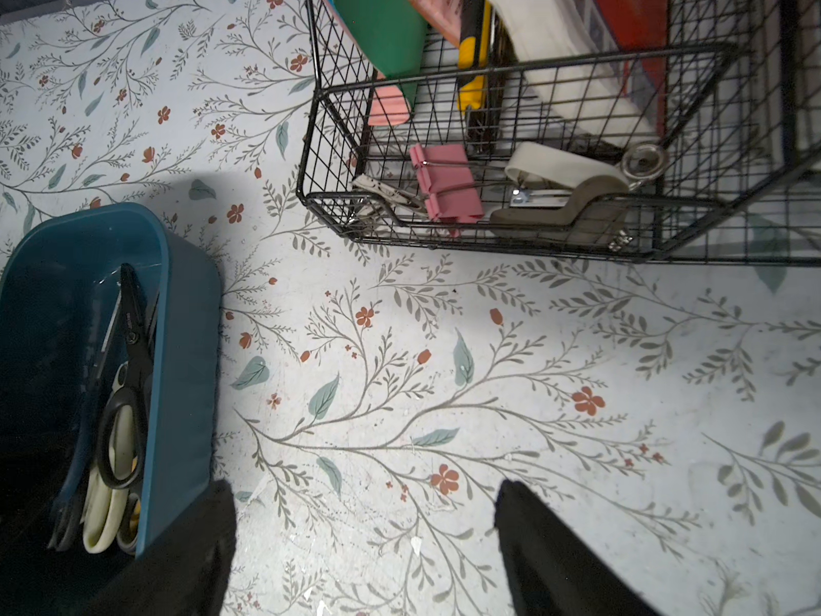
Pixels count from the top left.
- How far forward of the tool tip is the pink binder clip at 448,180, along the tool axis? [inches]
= 6.0
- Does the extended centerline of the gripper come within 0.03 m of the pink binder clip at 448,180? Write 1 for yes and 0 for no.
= 0
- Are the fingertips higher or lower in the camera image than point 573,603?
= higher
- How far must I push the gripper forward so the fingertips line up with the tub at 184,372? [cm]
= 11.3
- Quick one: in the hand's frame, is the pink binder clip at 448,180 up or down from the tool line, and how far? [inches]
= up 2.2
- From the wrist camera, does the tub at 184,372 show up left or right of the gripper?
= left
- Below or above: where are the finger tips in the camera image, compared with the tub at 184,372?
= below
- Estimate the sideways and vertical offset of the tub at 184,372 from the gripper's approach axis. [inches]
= left 4.7, down 1.9
